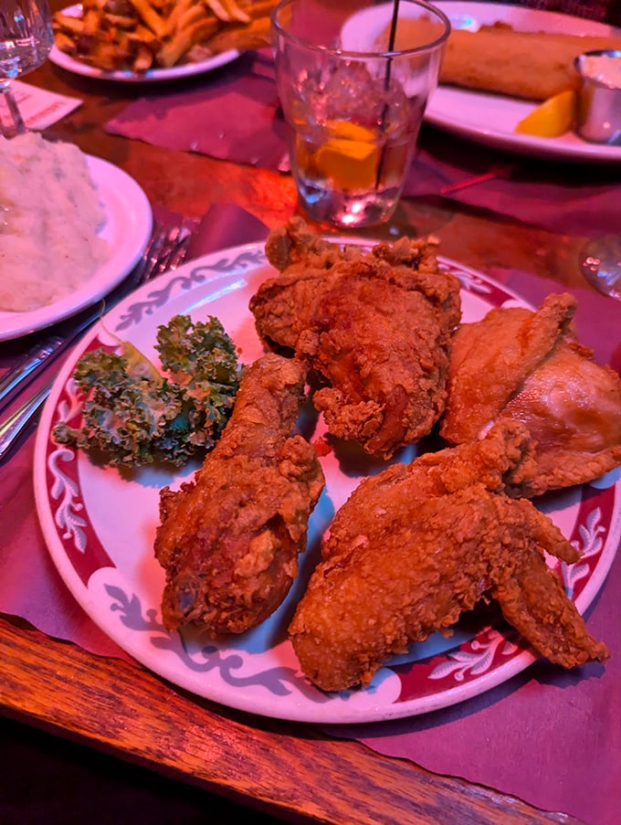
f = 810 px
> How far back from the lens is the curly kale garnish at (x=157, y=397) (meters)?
0.334
